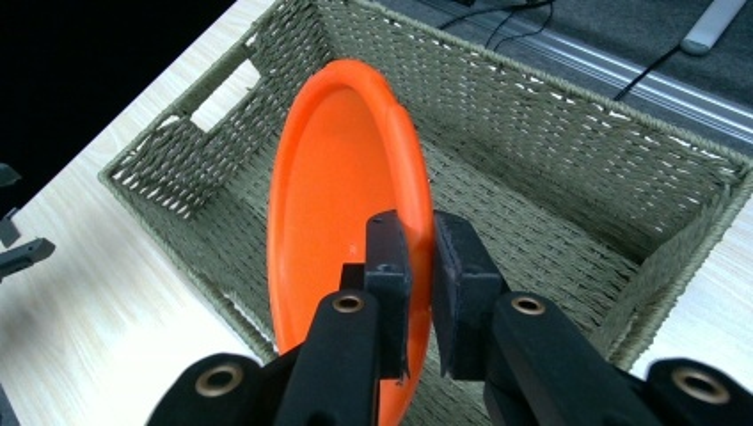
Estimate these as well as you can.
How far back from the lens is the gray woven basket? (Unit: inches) 13.1 inches.
